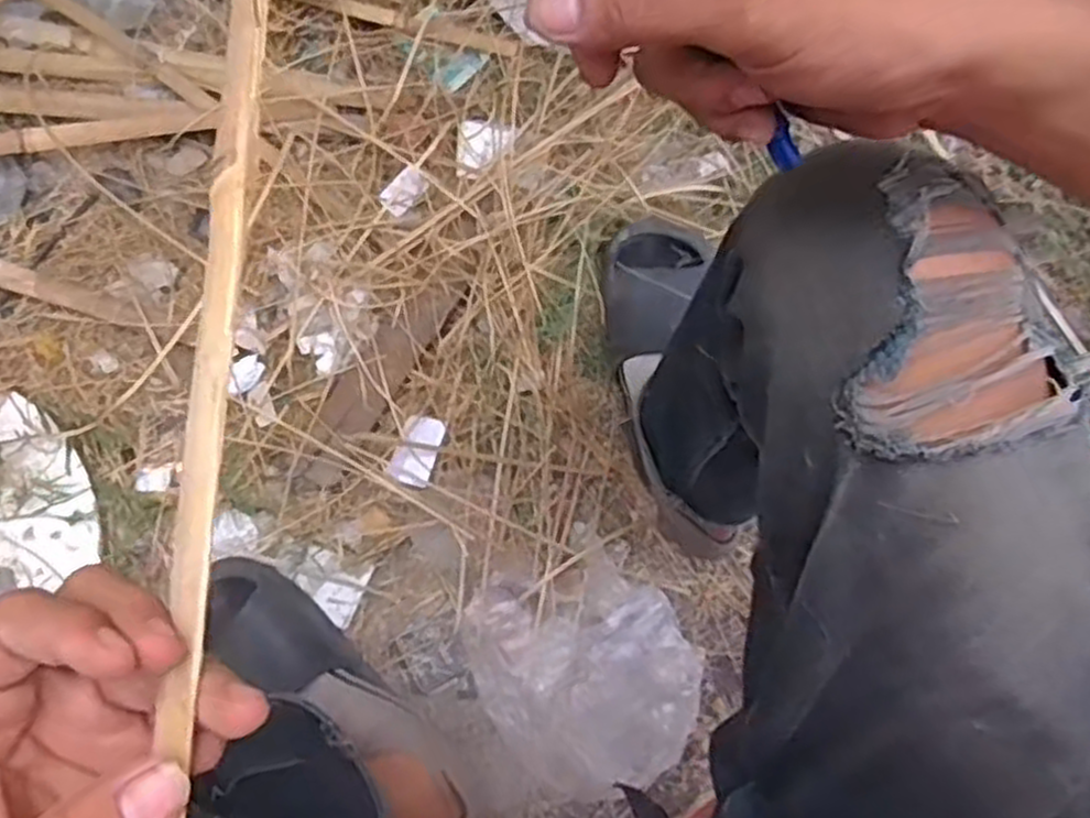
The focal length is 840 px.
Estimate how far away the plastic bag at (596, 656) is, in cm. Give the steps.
Opposite edges: (516, 567), (594, 802)
True span ≈ 22.8 cm
Span in the image = √((594 − 516)² + (802 − 567)²) = 248 px
Depth = focal length × true span / span in the image = 840 × 22.8 / 248 = 77.2 cm
